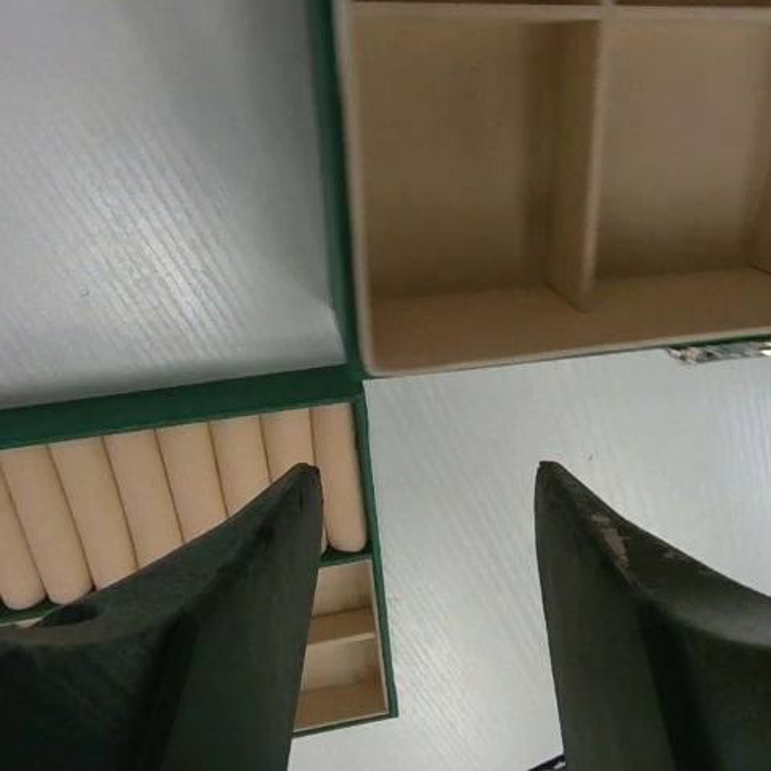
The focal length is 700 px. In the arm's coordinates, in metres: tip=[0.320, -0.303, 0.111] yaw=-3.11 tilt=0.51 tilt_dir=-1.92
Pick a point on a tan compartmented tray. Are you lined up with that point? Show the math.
Tan compartmented tray: pixel (662, 172)
Going straight down, the gripper lands at: (369, 327)
Error right in the picture ≈ 0.103 m
Error up in the picture ≈ 0.048 m
Picture right, in the arm's axes = (cos(yaw), sin(yaw)) = (cos(-3.11), sin(-3.11)) = (-1.000, -0.032)
Picture up, in the arm's axes = (-sin(yaw), cos(yaw)) = (0.032, -1.000)
Move = error right × picture right + error up × picture up = 0.103 × (-1.000, -0.032) + 0.048 × (0.032, -1.000) = (-0.101, -0.051) m
Goal = tip + move = (0.320, -0.303) + (-0.101, -0.051) = (0.219, -0.354) m
Length of the move = √((-0.101)² + (-0.051)²) = 0.113 m
Lined up (within 0.02 m)? 0.113 ≥ 0.02, so no
